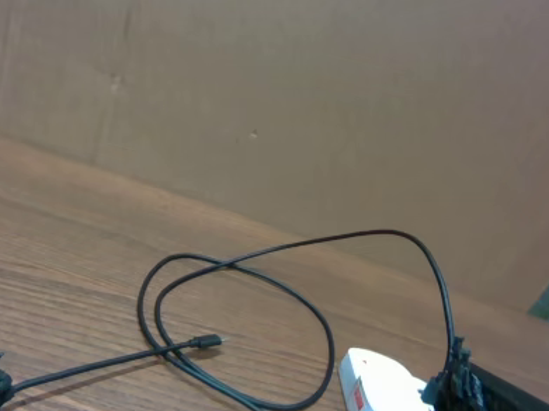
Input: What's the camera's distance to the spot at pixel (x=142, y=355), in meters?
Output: 0.334 m
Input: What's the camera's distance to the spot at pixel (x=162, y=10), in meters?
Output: 0.549 m
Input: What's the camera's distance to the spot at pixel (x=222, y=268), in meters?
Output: 0.499 m
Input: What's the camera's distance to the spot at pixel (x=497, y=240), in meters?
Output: 0.674 m
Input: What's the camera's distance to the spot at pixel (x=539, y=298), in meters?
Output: 0.711 m
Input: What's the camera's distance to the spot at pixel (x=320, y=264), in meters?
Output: 0.603 m
